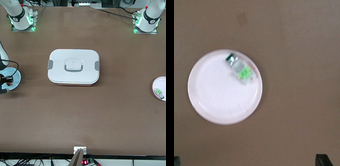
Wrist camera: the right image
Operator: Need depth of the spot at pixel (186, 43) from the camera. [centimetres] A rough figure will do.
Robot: About 57 cm
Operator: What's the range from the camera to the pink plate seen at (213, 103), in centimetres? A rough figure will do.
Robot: About 59 cm
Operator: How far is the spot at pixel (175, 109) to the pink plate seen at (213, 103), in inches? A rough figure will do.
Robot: About 4 in
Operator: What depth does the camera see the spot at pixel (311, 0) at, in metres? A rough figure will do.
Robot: About 0.58 m
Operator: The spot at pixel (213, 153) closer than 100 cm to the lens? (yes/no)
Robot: Yes
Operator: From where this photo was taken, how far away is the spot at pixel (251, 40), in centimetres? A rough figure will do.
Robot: About 58 cm
